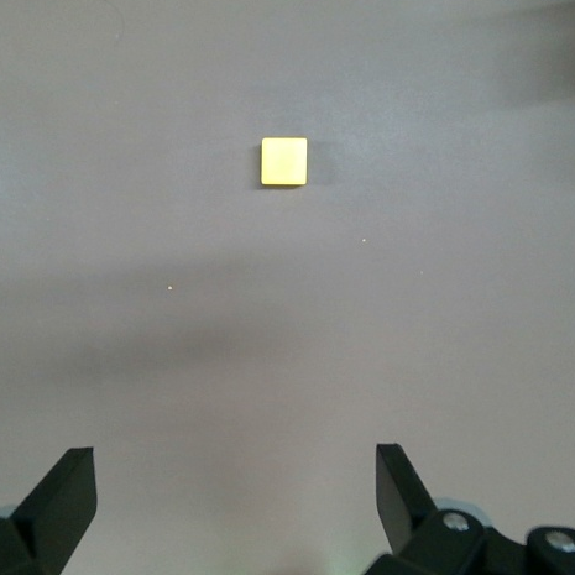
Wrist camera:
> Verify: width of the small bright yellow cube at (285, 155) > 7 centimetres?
No
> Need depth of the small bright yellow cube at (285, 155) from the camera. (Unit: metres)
0.524 metres
